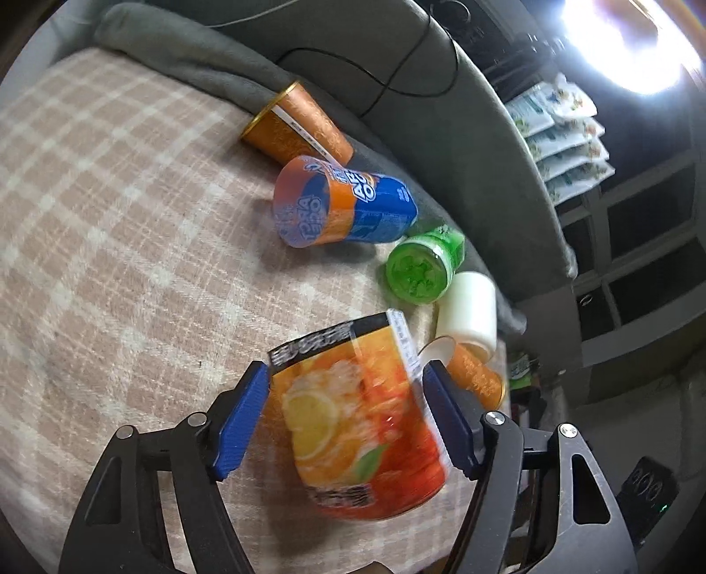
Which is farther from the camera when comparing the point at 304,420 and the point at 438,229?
the point at 438,229

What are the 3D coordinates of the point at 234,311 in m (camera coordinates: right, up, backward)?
(-0.069, -0.011, -0.154)

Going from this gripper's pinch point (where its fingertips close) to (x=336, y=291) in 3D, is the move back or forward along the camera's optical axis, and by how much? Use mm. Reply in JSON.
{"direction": "forward", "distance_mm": 91}

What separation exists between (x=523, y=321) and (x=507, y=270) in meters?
0.129

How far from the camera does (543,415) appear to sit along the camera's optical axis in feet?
2.903

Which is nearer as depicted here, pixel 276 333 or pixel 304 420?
pixel 304 420

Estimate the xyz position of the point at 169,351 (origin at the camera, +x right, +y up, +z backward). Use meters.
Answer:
(-0.094, -0.030, -0.118)

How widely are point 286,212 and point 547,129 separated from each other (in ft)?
1.752

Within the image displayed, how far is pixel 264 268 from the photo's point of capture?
0.589ft

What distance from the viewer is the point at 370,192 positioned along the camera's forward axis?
0.622 feet

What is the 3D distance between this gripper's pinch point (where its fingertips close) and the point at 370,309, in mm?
116

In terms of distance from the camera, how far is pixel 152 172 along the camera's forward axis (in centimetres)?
13.4

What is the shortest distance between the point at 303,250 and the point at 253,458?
15.3 centimetres

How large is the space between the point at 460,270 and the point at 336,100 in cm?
27.3

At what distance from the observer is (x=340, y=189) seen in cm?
16.4

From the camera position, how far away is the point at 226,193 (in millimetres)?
175

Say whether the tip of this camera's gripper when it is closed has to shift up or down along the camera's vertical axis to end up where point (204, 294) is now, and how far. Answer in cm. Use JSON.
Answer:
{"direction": "up", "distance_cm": 3.4}

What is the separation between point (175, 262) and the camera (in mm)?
135

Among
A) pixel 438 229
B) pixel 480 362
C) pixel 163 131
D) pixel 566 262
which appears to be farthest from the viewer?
pixel 566 262

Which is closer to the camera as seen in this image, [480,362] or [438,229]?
[480,362]

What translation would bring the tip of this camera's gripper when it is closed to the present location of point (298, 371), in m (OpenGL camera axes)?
(-0.022, 0.000, 0.015)

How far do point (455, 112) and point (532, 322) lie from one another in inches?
21.46

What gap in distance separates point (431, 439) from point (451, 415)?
31 millimetres

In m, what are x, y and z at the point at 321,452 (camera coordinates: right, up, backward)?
(-0.012, -0.069, -0.103)

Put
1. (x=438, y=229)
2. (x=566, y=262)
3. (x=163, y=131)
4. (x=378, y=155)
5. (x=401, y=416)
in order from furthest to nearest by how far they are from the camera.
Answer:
(x=566, y=262) > (x=438, y=229) > (x=378, y=155) > (x=163, y=131) > (x=401, y=416)

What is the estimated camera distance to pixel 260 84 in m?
0.195

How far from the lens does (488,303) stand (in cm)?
28.0
